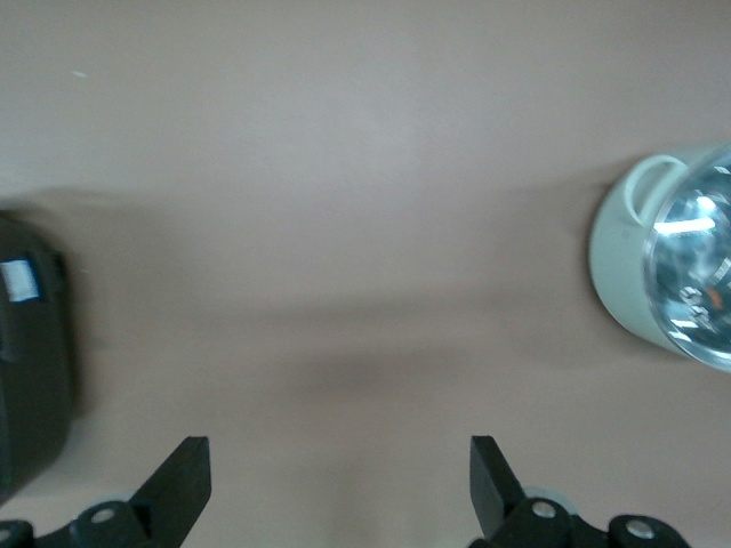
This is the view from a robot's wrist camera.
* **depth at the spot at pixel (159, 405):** 611 mm
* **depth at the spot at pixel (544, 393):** 601 mm
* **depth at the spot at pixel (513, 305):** 582 mm
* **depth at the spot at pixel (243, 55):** 533 mm
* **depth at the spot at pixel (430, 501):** 630 mm
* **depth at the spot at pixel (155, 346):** 597 mm
